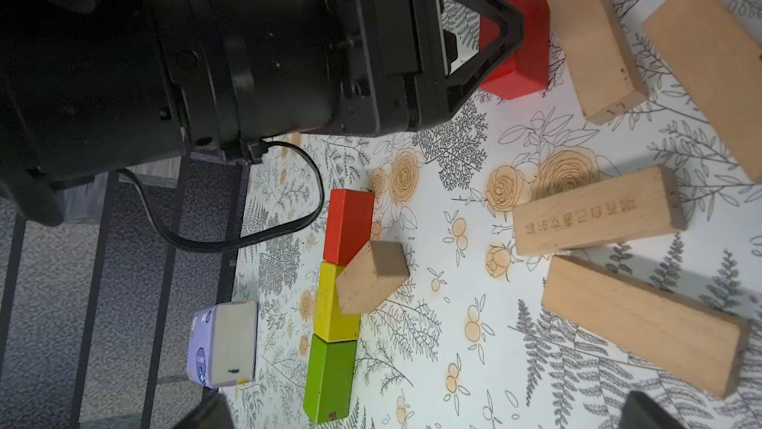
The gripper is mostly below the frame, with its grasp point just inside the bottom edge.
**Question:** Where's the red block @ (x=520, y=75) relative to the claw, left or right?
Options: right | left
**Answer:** right

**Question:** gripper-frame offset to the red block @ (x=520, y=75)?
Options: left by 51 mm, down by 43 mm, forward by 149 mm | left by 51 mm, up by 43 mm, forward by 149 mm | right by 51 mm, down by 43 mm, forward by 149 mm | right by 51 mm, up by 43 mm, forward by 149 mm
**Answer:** right by 51 mm, up by 43 mm, forward by 149 mm

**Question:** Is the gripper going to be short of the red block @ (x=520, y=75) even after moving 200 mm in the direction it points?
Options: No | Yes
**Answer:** No

